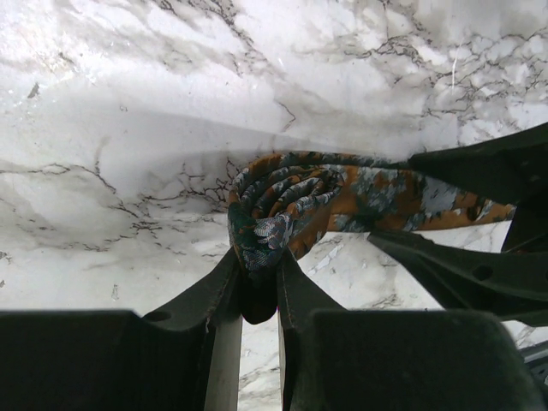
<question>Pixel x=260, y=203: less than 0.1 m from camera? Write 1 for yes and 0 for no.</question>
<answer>0</answer>
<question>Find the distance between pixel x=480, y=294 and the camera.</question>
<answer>0.185 m</answer>
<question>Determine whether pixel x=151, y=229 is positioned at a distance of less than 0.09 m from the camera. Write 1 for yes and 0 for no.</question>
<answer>0</answer>
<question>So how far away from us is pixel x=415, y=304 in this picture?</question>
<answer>0.314 m</answer>
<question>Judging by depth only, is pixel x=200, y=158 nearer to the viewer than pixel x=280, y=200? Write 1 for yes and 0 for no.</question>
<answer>0</answer>
